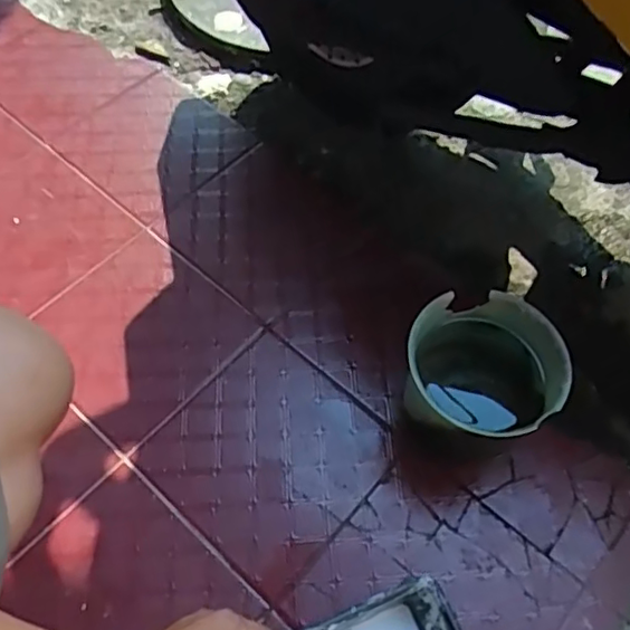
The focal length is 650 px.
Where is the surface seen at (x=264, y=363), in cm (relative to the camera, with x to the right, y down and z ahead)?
(-5.4, 5.2, 69.1)

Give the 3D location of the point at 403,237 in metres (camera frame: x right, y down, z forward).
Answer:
(0.114, -0.100, 0.832)

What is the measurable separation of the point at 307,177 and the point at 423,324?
0.335 meters

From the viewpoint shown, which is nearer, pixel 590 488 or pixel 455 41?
pixel 590 488

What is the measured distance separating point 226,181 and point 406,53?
0.861 ft

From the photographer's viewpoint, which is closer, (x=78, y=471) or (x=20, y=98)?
(x=78, y=471)

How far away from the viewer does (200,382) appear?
2.229 feet

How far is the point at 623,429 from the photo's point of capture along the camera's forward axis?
27.11 inches

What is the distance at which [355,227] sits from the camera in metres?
0.831

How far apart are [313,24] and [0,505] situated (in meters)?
0.664

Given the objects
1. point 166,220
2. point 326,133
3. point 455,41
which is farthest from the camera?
point 326,133

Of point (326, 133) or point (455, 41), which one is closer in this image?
point (455, 41)

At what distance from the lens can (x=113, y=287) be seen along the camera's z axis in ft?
2.409

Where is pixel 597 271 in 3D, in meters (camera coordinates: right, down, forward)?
(0.349, -0.053, 0.801)

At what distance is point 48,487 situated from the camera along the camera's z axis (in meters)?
0.629

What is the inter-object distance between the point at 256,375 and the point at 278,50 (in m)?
0.489

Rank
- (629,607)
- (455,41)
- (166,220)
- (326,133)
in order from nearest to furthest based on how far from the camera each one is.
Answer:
(629,607) → (455,41) → (166,220) → (326,133)

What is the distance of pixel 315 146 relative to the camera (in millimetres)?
865

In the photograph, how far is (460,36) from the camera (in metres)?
0.692

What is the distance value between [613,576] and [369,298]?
1.257ft

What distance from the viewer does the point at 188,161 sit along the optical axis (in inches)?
32.90

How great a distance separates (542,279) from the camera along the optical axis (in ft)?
2.581

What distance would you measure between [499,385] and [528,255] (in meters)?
0.222
